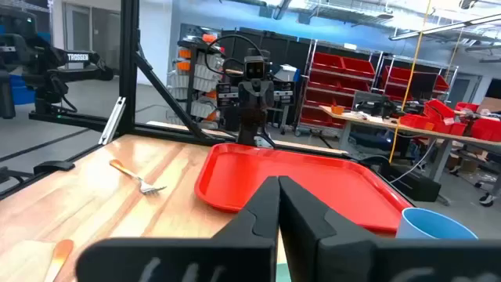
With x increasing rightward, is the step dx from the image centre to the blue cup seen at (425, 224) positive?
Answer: yes
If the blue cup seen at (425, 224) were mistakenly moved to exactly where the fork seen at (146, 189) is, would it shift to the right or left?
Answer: left
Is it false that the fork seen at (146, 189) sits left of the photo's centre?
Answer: no
